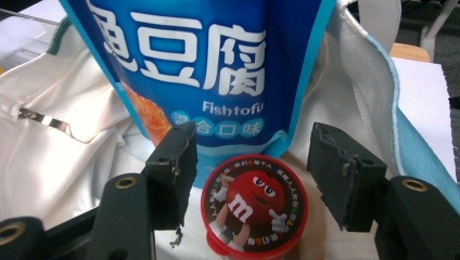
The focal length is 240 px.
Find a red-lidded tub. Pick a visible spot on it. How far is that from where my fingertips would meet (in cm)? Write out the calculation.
Where the fingertips would meet: at (248, 143), depth ≈ 11.2 cm
Red-lidded tub: at (254, 206), depth ≈ 13.6 cm
Forward = object depth - fingertip depth = 13.6 - 11.2 = 2.4 cm
Right of the fingertips ≈ 0.6 cm
Down from the fingertips ≈ 3.8 cm
Distance = sqrt(forward^2 + right^2 + down^2) = sqrt(2.4^2 + 0.6^2 + 3.8^2) = 4.5 cm
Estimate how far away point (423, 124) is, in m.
0.255
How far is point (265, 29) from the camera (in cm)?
10.6
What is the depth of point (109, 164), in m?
0.233
